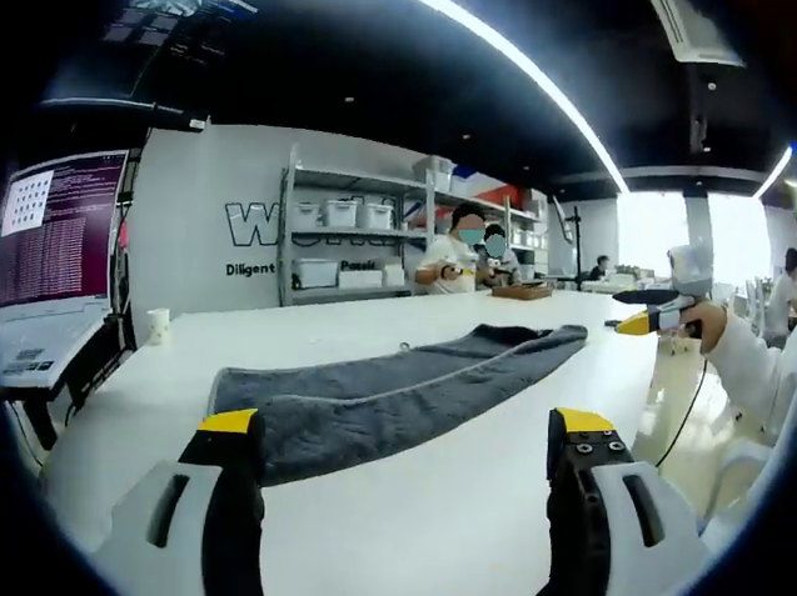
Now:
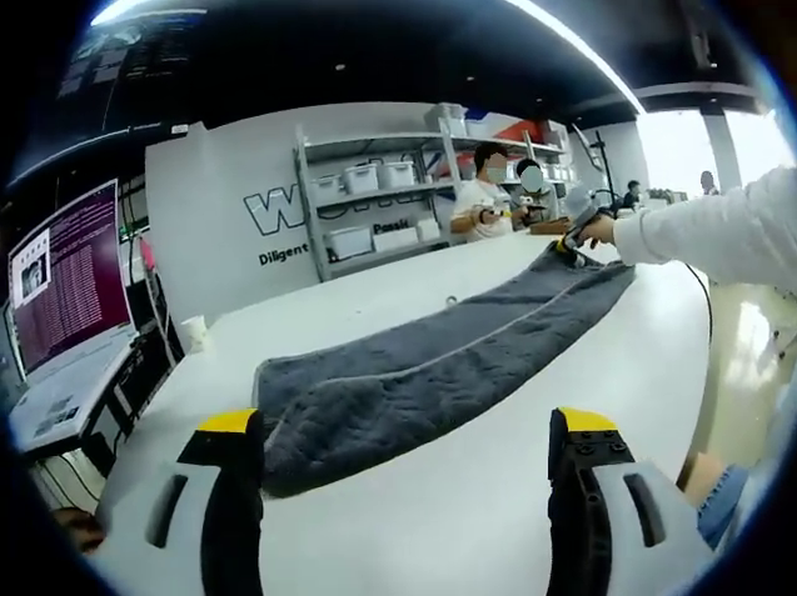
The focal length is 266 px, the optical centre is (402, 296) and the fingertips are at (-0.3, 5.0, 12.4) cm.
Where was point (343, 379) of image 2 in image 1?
[299, 397]
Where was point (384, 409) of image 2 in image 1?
[333, 429]
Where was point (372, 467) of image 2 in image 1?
[317, 476]
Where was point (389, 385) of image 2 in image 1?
[339, 410]
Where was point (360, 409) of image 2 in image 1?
[311, 425]
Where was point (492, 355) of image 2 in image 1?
[434, 398]
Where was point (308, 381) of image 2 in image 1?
[262, 394]
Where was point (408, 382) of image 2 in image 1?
[356, 410]
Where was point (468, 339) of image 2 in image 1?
[414, 381]
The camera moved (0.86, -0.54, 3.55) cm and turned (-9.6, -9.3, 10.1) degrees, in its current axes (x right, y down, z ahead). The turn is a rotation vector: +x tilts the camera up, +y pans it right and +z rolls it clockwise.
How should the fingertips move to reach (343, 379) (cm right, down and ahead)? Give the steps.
In image 1: (299, 397)
Lens distortion: too large to triangulate
Depth by eye ≈ 24.4 cm
Right of the camera ≈ -5.7 cm
Down from the camera ≈ 8.0 cm
From the fingertips = (right, down, depth) − fingertips = (-5.7, 8.0, 24.4) − (-0.3, 5.0, 12.4) = (-5.4, 3.0, 12.0) cm
Would closing now pinch that exact spot? no
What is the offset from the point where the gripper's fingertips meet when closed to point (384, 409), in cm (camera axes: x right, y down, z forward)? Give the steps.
In image 1: (333, 429)
Lens distortion: too large to triangulate
Depth by eye ≈ 23.2 cm
Right of the camera ≈ -1.7 cm
Down from the camera ≈ 10.5 cm
From the fingertips = (right, down, depth) − fingertips = (-1.7, 10.5, 23.2) − (-0.3, 5.0, 12.4) = (-1.4, 5.5, 10.8) cm
Would closing now pinch that exact spot? no
